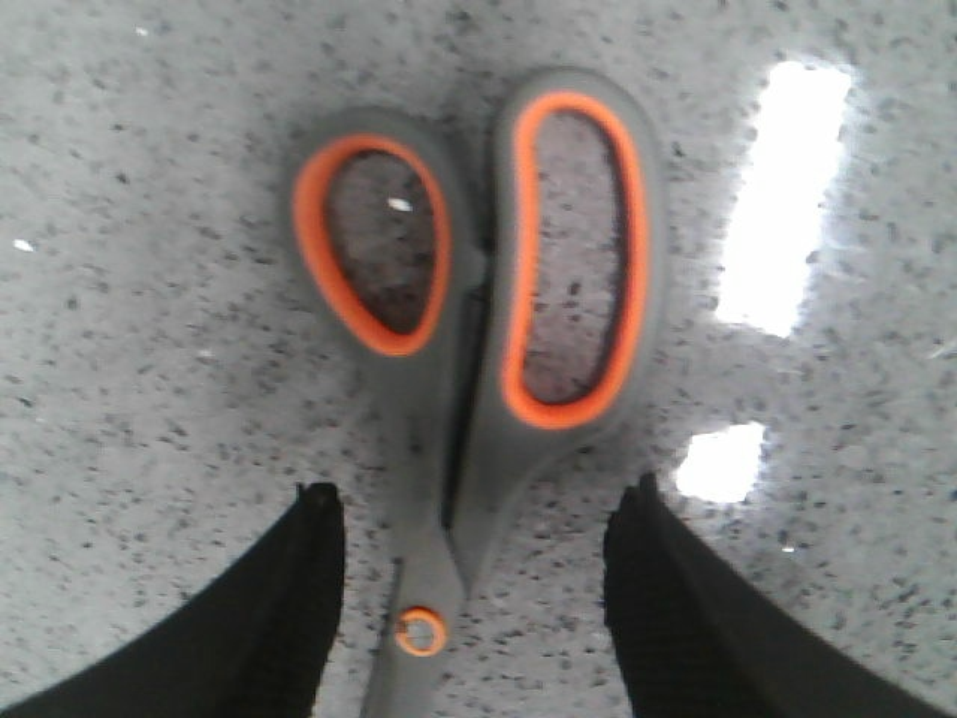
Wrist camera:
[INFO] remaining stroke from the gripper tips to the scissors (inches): 1.5
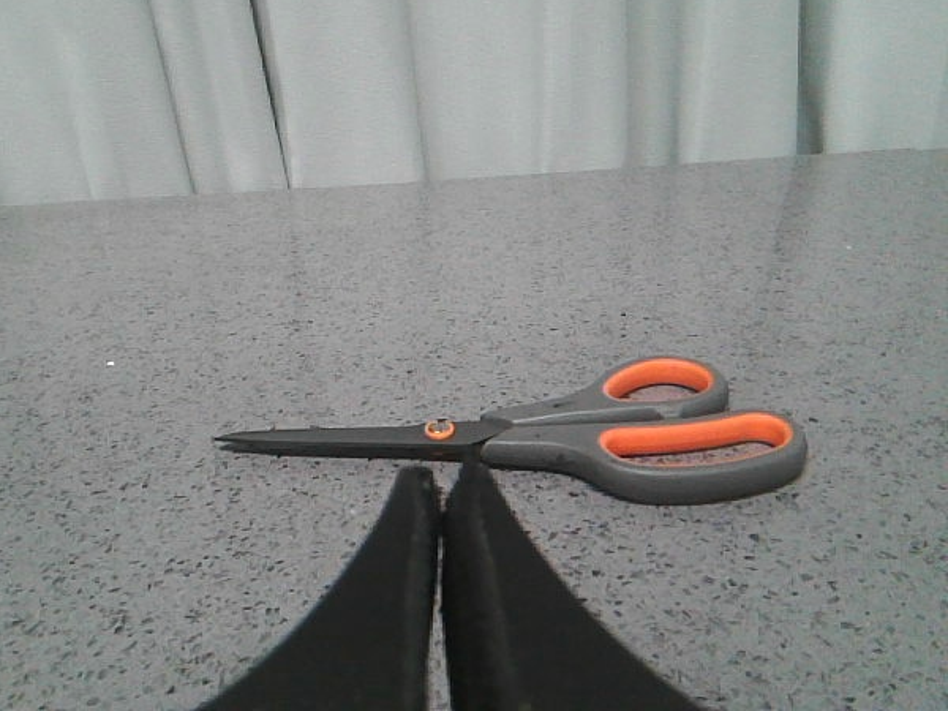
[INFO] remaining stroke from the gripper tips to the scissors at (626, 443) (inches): 5.2
